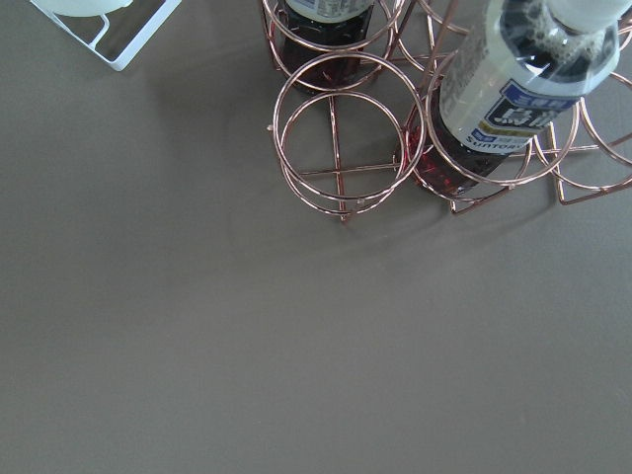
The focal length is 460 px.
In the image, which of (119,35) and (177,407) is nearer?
(177,407)

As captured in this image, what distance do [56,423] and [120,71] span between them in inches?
11.30

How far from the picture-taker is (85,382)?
14.13 inches

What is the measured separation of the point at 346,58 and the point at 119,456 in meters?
0.35

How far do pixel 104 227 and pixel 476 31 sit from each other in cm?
30.5

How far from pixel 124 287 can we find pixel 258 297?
10.7cm

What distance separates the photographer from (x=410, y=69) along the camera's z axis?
15.07 inches

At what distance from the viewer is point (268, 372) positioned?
0.36 m

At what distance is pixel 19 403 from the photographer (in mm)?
357

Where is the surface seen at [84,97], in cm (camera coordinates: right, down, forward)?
(-19.2, -11.8, 38.0)

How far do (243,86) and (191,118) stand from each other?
5.1cm

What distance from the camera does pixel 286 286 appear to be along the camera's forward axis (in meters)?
0.37

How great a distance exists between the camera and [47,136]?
0.38 metres

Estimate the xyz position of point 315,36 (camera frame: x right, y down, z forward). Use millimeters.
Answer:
(-1, -125, 281)

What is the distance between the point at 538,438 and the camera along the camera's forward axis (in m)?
0.35

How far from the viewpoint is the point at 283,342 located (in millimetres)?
362

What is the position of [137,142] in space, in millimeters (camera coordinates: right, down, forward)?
(-146, -80, 377)

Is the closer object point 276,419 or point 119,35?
point 276,419

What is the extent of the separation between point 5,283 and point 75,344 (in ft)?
0.25

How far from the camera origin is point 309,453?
0.35m
